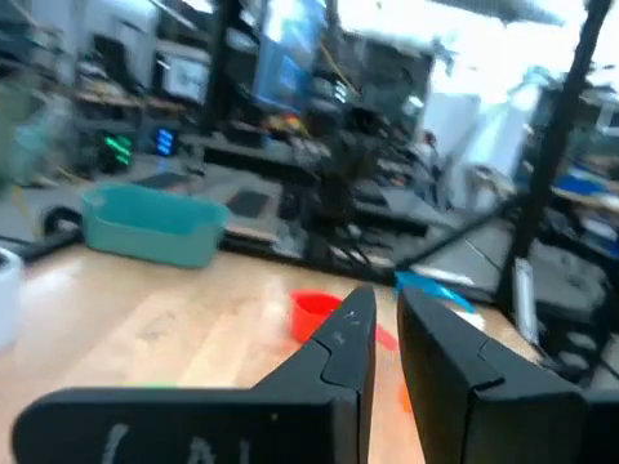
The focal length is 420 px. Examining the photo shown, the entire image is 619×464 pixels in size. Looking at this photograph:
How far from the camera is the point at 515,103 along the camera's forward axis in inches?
153.45

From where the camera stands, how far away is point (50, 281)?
0.533 m

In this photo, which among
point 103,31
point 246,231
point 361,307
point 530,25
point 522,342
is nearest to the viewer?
point 361,307

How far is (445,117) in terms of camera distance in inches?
161.83

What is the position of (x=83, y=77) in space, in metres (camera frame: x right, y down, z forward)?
(-2.120, -1.451, 4.107)

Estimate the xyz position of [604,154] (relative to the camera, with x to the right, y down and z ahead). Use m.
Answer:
(2.869, -0.762, 3.813)

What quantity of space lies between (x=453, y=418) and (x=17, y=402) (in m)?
0.383

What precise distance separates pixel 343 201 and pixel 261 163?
453 mm

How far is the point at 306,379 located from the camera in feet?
0.197

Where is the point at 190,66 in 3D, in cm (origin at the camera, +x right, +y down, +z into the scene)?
(-127.3, -178.4, 461.6)

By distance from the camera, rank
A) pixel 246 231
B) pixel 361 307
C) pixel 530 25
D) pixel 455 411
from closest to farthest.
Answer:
1. pixel 455 411
2. pixel 361 307
3. pixel 246 231
4. pixel 530 25

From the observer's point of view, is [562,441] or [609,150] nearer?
[562,441]

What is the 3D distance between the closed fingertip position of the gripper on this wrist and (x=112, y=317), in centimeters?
45.0

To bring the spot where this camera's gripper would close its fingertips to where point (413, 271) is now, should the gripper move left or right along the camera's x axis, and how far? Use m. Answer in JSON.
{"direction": "right", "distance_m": 0.176}

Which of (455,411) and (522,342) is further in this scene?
(522,342)

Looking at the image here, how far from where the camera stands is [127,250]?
2.113 ft

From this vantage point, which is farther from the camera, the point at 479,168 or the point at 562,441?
the point at 479,168

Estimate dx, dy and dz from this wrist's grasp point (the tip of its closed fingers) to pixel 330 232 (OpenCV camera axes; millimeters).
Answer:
(21, -19, 669)

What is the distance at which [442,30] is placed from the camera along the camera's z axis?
393.7 centimetres

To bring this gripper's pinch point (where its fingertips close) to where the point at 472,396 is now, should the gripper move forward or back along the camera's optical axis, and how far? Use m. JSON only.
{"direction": "back", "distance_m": 0.053}

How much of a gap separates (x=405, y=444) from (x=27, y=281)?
18.38 inches

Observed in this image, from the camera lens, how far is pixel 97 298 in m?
0.514

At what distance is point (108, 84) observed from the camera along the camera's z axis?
4.292 meters

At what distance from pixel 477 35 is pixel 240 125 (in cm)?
358.6

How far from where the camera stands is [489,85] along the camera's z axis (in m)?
3.935

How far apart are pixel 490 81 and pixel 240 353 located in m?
4.231

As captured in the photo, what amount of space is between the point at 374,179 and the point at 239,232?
1.134ft
